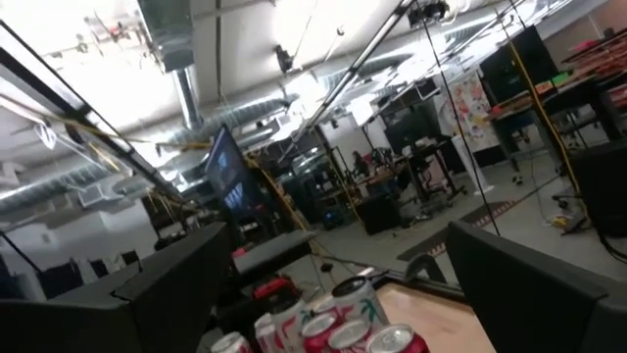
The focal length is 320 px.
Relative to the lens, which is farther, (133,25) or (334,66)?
(334,66)

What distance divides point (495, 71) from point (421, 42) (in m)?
2.76

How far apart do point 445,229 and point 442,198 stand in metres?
1.31

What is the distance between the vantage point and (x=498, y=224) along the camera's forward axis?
126.94 inches

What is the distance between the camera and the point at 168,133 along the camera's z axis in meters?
4.29

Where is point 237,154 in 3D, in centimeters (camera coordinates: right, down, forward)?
(-26.7, -9.1, 115.9)

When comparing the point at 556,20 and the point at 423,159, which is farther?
the point at 423,159

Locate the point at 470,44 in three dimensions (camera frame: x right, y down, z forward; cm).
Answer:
(260.3, -219.5, 514.5)

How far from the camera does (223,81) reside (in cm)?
422.3

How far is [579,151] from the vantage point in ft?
6.87

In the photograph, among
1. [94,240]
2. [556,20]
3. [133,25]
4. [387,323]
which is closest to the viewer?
[387,323]

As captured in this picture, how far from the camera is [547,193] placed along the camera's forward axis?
3.32 m

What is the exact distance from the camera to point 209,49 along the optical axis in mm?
3473

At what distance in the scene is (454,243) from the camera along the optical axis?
0.334 feet

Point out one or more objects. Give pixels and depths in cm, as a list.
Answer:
- cans [333,324]: 43.3 cm

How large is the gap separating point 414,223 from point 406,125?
61.08 inches

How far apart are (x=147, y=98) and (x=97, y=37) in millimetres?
1115

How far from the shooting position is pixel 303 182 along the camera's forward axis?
5.40m
